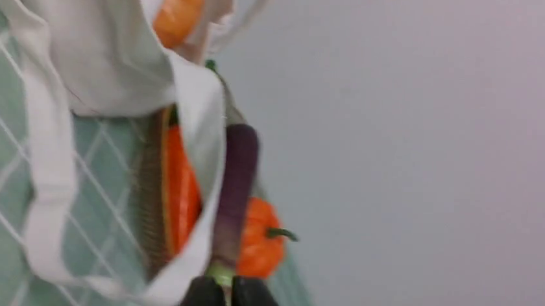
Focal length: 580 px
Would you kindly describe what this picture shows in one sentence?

A pale cloth bag with long straps lies beside an eggplant and some orange vegetables on a greenish surface with a pattern of crossing lines, next to a plain grey area.

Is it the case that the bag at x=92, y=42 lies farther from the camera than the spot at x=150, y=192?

no

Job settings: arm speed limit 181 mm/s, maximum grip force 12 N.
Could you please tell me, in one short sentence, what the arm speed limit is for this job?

The arm speed limit is 181 mm/s.

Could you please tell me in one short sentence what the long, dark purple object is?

It is an eggplant.

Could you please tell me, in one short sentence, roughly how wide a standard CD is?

A standard CD is about 12 centimetres across.

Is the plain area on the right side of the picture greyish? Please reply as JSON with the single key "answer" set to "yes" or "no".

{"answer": "yes"}

